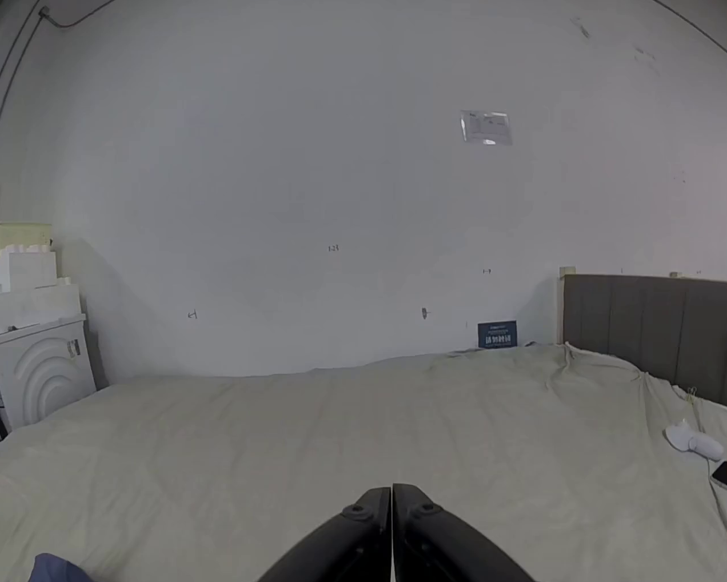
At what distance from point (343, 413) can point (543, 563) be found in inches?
22.77

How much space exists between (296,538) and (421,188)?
1222 mm

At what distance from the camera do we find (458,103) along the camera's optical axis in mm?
1244

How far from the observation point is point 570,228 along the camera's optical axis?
4.088 ft

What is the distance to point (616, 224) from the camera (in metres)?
1.237

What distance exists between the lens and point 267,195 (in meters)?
1.275

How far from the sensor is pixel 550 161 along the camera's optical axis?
1.241m

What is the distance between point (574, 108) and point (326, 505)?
5.994 feet

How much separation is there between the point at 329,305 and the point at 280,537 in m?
0.977

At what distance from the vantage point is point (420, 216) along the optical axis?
1.265m

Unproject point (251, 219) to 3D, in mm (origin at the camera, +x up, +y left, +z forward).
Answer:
(302, 455, 1279)

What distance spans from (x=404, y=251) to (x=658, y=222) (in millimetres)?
1392

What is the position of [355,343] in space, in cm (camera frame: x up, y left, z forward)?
(-20.6, 3.4, 128.0)

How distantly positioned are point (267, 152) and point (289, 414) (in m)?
1.041

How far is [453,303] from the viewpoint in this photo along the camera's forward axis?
1.270m

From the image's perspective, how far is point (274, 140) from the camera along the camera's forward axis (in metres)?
1.267

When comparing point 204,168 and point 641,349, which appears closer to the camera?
point 641,349

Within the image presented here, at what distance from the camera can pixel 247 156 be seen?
127.1 cm

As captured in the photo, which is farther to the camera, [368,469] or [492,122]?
[492,122]

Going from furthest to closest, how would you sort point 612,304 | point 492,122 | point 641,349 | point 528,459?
point 492,122 > point 612,304 > point 641,349 > point 528,459

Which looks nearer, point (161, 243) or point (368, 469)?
point (368, 469)

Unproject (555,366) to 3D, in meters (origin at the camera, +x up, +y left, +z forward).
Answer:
(-0.215, -0.590, 0.864)

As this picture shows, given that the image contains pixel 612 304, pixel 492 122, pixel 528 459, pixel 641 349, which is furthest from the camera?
pixel 492 122
